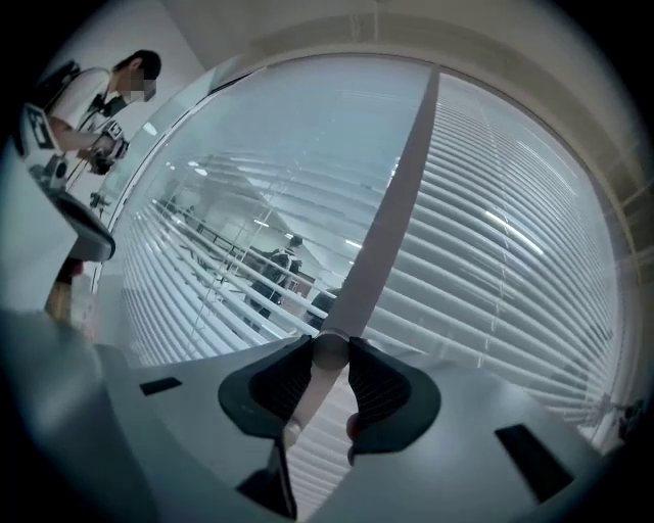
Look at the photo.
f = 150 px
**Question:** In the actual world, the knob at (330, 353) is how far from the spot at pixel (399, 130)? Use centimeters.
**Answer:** 33.1 cm.

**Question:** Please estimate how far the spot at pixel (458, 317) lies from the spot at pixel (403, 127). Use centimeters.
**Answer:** 30.5 cm.

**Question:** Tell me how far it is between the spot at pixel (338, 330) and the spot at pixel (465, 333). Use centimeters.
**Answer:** 12.9 cm.

